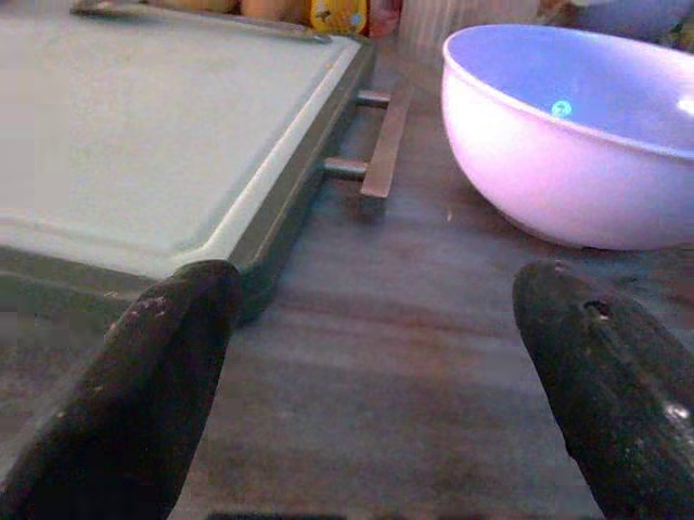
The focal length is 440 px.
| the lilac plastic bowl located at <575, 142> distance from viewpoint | 12.5cm. |
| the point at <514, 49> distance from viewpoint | 20.8cm. |
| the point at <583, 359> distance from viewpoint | 7.0cm. |
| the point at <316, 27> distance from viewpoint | 34.7cm. |
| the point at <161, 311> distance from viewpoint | 6.9cm. |
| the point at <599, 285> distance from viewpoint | 8.1cm. |
